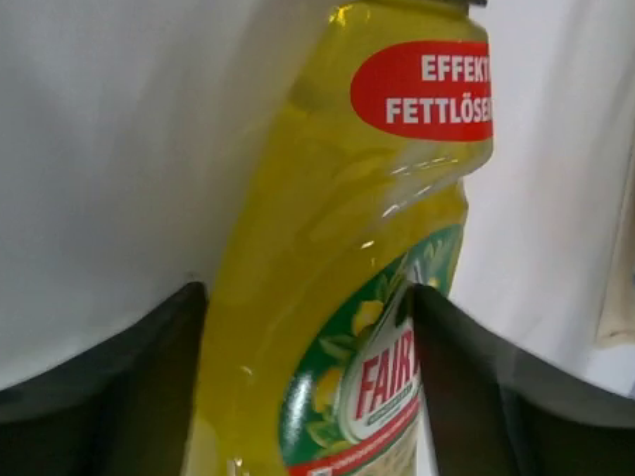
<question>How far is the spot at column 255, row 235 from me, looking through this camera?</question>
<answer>The spot at column 255, row 235 sits about 13 centimeters away.</answer>
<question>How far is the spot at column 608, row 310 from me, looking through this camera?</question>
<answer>The spot at column 608, row 310 sits about 39 centimeters away.</answer>
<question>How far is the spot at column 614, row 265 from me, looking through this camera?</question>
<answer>The spot at column 614, row 265 sits about 35 centimeters away.</answer>
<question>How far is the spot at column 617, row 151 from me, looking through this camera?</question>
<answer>The spot at column 617, row 151 sits about 29 centimeters away.</answer>
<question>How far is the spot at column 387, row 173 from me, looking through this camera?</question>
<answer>The spot at column 387, row 173 sits about 12 centimeters away.</answer>
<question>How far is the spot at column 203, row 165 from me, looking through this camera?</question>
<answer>The spot at column 203, row 165 sits about 14 centimeters away.</answer>
